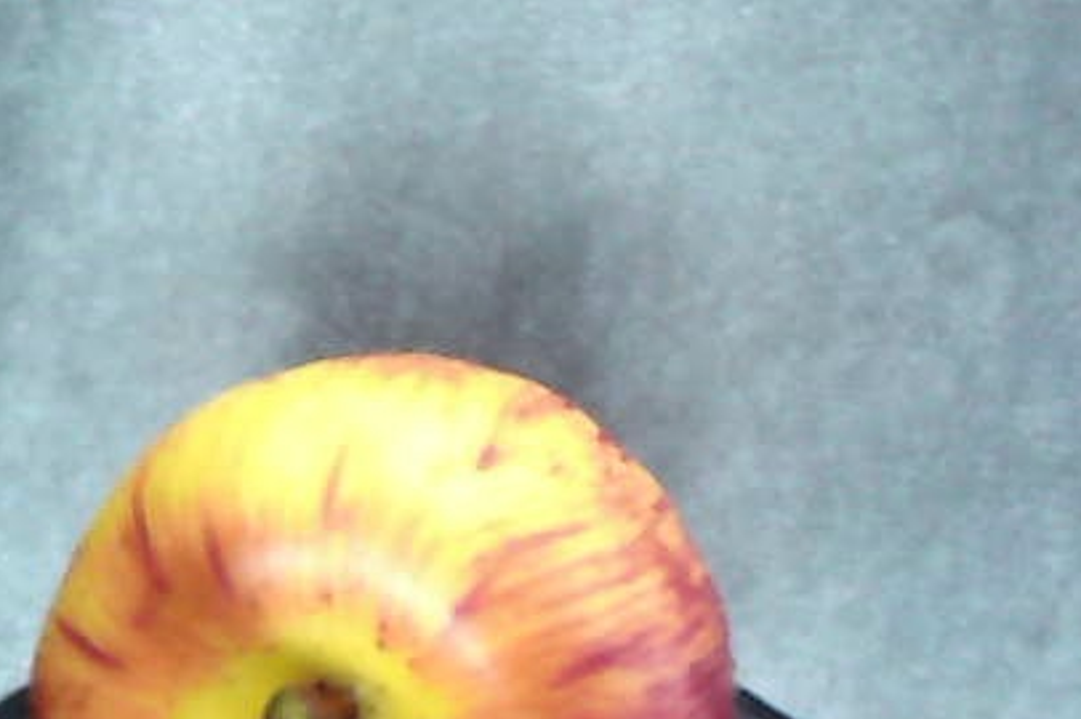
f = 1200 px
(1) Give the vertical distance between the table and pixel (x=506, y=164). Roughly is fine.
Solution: It's 0.00 m up.
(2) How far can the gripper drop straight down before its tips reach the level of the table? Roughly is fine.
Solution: I'd estimate 0.03 m.
